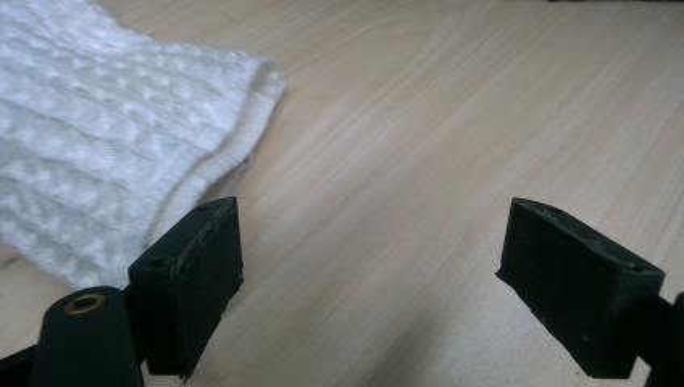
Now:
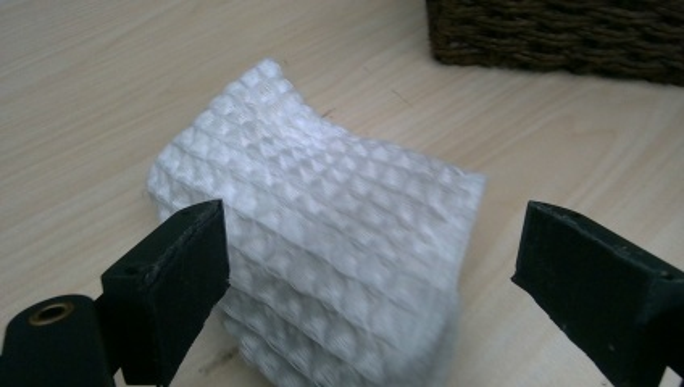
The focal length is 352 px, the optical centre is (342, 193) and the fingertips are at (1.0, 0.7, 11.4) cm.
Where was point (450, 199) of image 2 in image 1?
[227, 74]
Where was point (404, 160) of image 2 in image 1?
[195, 52]
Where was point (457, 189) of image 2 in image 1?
[234, 65]
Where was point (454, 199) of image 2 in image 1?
[230, 74]
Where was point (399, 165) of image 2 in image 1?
[186, 54]
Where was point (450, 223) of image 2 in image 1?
[228, 97]
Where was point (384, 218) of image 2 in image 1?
[155, 95]
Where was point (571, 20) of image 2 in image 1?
out of view
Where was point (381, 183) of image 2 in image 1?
[163, 69]
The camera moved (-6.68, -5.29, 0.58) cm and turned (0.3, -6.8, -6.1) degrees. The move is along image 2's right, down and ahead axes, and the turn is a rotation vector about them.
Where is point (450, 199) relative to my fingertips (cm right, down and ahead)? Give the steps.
In image 1: (227, 74)
Lens distortion: small
Without the rotation = (227, 74) rotated by (-0.3, 6.8, 6.1) degrees = (284, 70)
Parallax in x = 284 - 450 = -166 px
Pixels from centre = 284 - 342 = -58 px
Depth = (focal length × move right - pixels from centre × move ahead) / parallax = (352 × (-6.68) - (-58) × 0.58) / (-166) = (-2351.36 - (-33.64)) / (-166) = -2317.72 / (-166) = 14.0 cm
Right of the camera = (x - centre x) × depth / focal length = (450 - 342) × 14.0 / 352 = 4.3 cm
Down from the camera = (y - centre y) × depth / focal length = (199 - 193) × 14.0 / 352 = 0.2 cm
Offset = (right, down, depth) - fingertips = (4.3, 0.2, 14.0) - (1.0, 0.7, 11.4) = (3.3, -0.5, 2.6) cm
Between the fingers? no
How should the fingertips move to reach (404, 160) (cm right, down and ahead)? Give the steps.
In image 1: (195, 52)
Lens distortion: small
Without the rotation = (195, 52) rotated by (-0.3, 6.8, 6.1) degrees = (257, 47)
Parallax in x = 257 - 404 = -147 px
Pixels from centre = 257 - 342 = -85 px
Depth = (focal length × move right - pixels from centre × move ahead) / parallax = (352 × (-6.68) - (-85) × 0.58) / (-147) = (-2351.36 - (-49.3)) / (-147) = -2302.06 / (-147) = 15.7 cm
Right of the camera = (x - centre x) × depth / focal length = (404 - 342) × 15.7 / 352 = 2.8 cm
Down from the camera = (y - centre y) × depth / focal length = (160 - 193) × 15.7 / 352 = -1.5 cm
Offset = (right, down, depth) - fingertips = (2.8, -1.5, 15.7) - (1.0, 0.7, 11.4) = (1.8, -2.2, 4.3) cm
Between the fingers? no
